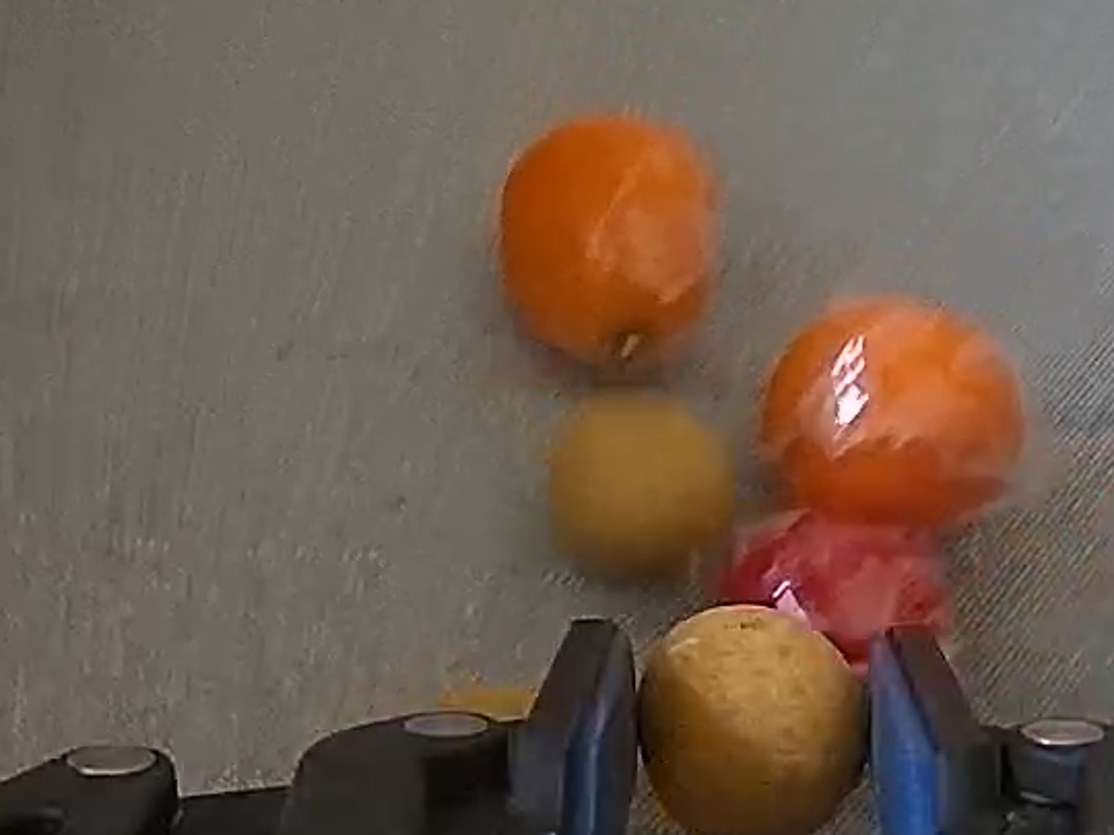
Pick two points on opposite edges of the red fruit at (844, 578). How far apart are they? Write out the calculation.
Real size: about 3.0 cm
Opposite edges: (745, 531), (946, 628)
Size in the image = sqrt((946 - 745)^2 + (628 - 531)^2) = 223 px
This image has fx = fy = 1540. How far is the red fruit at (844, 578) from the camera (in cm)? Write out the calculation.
Distance = focal length * real size / size in the image = 1540 * 3.0 / 223 = 20.7 cm
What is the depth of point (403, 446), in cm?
22.4
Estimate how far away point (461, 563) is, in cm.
21.4
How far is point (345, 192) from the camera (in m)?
0.26
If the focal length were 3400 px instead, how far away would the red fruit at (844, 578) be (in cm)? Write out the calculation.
Distance = focal length * real size / size in the image = 3400 * 3.0 / 223 = 45.7 cm
